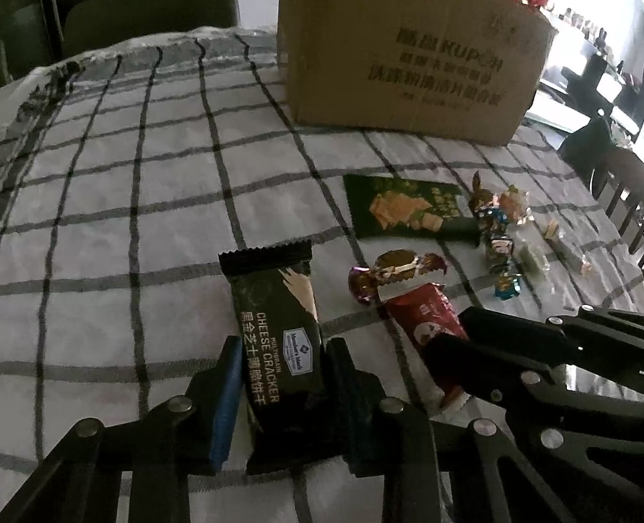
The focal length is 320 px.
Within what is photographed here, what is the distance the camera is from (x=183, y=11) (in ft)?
1.348

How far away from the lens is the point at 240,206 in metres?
0.179

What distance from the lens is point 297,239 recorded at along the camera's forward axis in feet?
0.560

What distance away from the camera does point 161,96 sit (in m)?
0.252

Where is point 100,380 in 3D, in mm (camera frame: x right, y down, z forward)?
(-98, 54, 109)

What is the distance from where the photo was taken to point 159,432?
0.061 meters

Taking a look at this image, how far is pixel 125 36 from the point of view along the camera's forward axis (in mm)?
396

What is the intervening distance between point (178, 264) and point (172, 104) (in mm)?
186

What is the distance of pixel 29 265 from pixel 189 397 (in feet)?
0.504

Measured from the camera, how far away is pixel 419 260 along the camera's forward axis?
0.155 meters

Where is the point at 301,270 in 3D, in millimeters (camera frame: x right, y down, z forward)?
(-9, 4, 131)

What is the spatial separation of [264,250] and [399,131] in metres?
0.190

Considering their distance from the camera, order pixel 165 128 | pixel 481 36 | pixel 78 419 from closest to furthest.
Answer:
pixel 78 419 → pixel 481 36 → pixel 165 128

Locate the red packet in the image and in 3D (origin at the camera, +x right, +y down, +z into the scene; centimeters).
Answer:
(423, 313), at (4.4, 2.2, 13.1)

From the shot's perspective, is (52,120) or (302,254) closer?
(302,254)

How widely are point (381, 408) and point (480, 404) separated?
0.296 ft

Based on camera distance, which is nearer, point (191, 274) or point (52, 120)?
point (191, 274)

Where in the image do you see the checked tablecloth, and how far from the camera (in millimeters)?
[109, 226], 157 millimeters

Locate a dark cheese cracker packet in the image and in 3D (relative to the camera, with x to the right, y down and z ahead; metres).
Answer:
(273,308), at (-0.019, 0.018, 0.122)

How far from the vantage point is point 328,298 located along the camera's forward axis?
0.504ft
